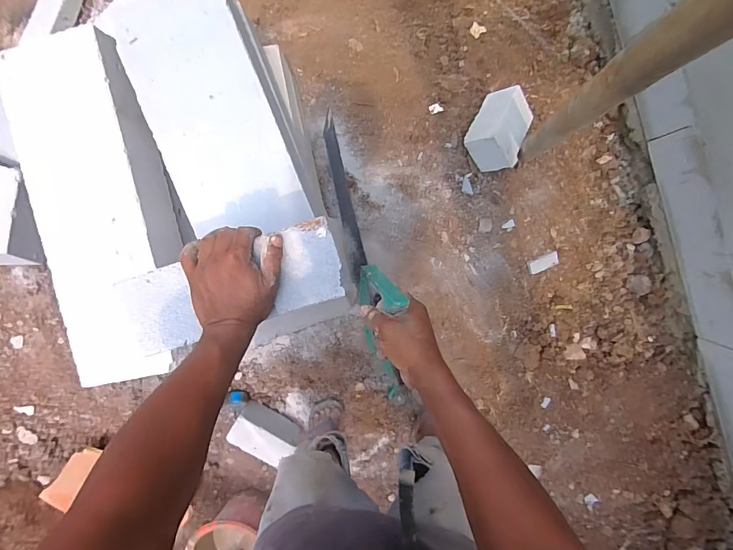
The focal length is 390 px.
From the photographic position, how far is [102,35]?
0.665m

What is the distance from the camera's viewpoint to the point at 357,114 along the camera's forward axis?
1.079m

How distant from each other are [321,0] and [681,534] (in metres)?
2.075

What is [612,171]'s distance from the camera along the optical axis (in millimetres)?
1303

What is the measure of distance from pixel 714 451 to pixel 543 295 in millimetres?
755

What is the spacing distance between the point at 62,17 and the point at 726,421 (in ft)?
7.661

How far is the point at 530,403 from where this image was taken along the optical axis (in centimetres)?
132.2

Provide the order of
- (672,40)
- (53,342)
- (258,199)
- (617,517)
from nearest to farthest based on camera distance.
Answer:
(672,40)
(258,199)
(53,342)
(617,517)

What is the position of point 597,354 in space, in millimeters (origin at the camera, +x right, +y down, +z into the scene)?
(771, 267, 1316)

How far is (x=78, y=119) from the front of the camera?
2.234ft

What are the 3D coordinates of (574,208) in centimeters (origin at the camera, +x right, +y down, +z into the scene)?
(69.3, -22.2, 131.5)

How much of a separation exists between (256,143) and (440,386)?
496 millimetres

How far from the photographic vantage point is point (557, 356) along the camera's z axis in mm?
1314

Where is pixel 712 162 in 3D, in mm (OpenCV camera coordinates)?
(881, -288, 1006)

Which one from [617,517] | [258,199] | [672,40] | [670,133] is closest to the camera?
[672,40]

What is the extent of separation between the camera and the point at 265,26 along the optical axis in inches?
43.40

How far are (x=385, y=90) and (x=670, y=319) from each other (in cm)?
118.7

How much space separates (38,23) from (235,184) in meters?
1.032

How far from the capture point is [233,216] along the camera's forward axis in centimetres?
67.8

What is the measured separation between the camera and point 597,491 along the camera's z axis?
1353mm

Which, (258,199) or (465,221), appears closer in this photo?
(258,199)

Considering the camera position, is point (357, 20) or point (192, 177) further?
point (357, 20)

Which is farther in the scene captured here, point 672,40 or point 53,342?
point 53,342
